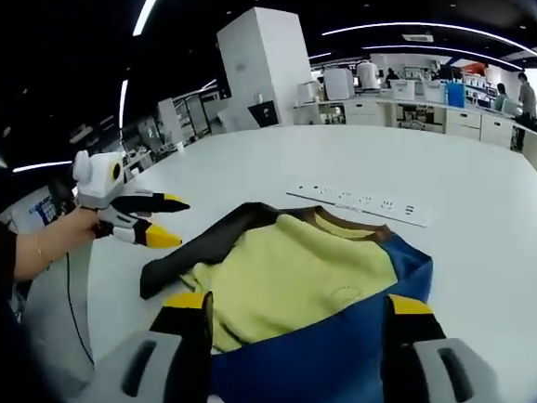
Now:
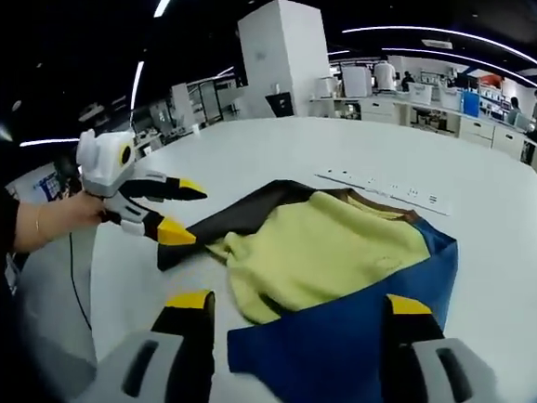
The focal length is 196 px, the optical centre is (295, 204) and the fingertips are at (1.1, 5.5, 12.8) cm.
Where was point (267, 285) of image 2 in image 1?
[226, 319]
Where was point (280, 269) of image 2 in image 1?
[240, 302]
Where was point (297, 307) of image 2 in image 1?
[255, 340]
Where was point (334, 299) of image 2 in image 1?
[291, 331]
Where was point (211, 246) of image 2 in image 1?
[184, 276]
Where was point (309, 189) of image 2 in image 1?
[275, 212]
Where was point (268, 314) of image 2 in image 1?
[232, 344]
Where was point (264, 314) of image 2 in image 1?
[227, 344]
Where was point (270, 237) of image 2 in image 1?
[236, 266]
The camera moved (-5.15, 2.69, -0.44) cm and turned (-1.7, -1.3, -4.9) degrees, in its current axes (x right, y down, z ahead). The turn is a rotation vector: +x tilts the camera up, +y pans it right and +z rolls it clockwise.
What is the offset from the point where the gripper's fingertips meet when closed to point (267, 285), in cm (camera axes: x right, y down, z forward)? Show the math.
Same point in image 1: (226, 319)
Lens distortion: too large to triangulate
Depth by eye ≈ 17.9 cm
Right of the camera ≈ -2.8 cm
Down from the camera ≈ 7.9 cm
Offset = (right, down, depth) - fingertips = (-2.8, 7.9, 17.9) - (1.1, 5.5, 12.8) = (-3.9, 2.4, 5.1) cm
Between the fingers? no
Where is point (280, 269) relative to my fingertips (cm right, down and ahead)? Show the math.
Same point in image 1: (240, 302)
Lens distortion: too large to triangulate
Depth by eye ≈ 20.3 cm
Right of the camera ≈ -1.7 cm
Down from the camera ≈ 7.0 cm
Offset = (right, down, depth) - fingertips = (-1.7, 7.0, 20.3) - (1.1, 5.5, 12.8) = (-2.8, 1.5, 7.5) cm
Between the fingers? no
